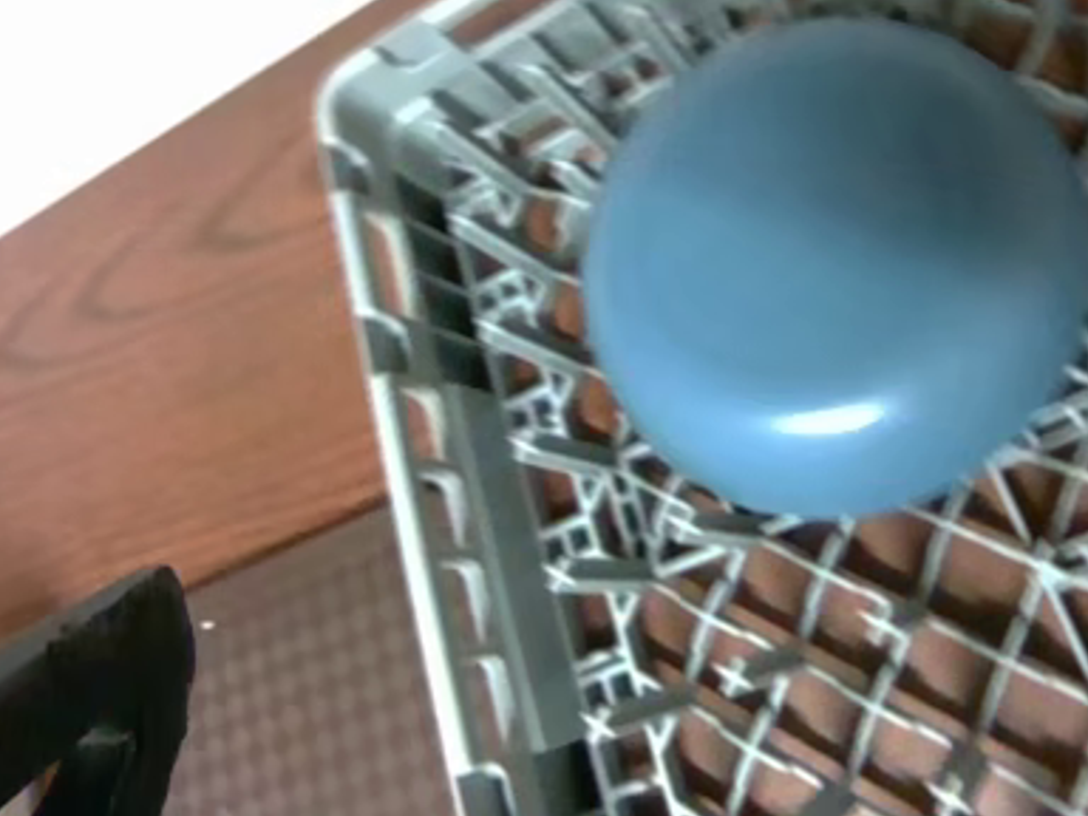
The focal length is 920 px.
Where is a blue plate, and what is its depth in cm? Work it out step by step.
Pixel: (840, 253)
Opposite edges: (647, 435), (1025, 97)
Size in pixels = √((1025 − 647)² + (435 − 97)²) = 507 px
Physical size ≈ 17.8 cm
Depth = focal length × physical size ÷ size in pixels = 920 × 17.8 ÷ 507 = 32.3 cm
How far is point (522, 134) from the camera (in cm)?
50.6
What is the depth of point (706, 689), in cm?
39.6
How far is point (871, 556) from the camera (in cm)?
38.6
